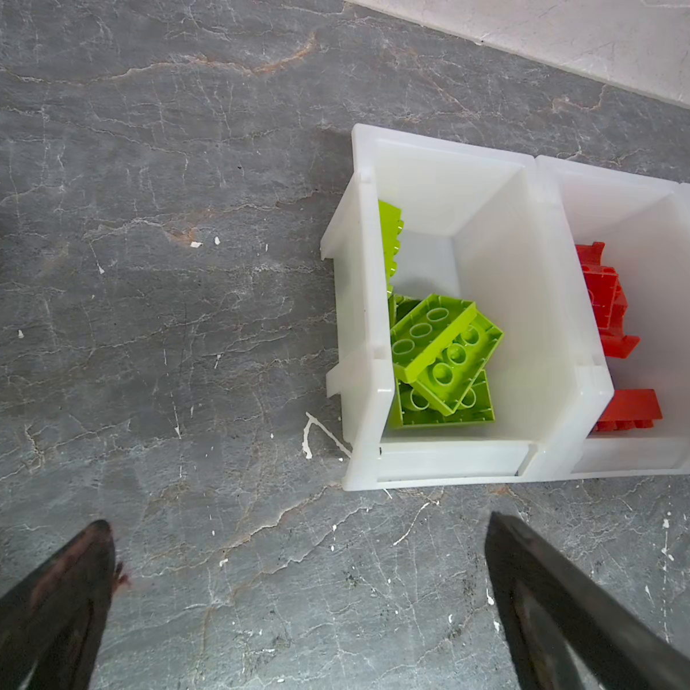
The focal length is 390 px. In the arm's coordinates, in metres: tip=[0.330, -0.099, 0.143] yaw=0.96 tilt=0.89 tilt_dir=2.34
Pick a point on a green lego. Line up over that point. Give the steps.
Green lego: at (439, 317)
Where the gripper would land: (251, 526)
Gap right in the picture ≈ 0.105 m
Gap up in the picture ≈ 0.109 m
Picture right, in the arm's axes = (cos(yaw), sin(yaw)) = (cos(0.96), sin(0.96)) = (0.574, 0.819)
Picture up, in the arm's axes = (-sin(yaw), cos(yaw)) = (-0.819, 0.574)
Move = gap right × picture right + gap up × picture up = 0.105 × (0.574, 0.819) + 0.109 × (-0.819, 0.574) = (-0.029, 0.149) m
Target = tip + move = (0.330, -0.099) + (-0.029, 0.149) = (0.301, 0.050) m
Distance to move = √((-0.029)² + 0.149²) = 0.152 m
Lined up before moving (within 0.02 m)? 0.152 ≥ 0.02, so no
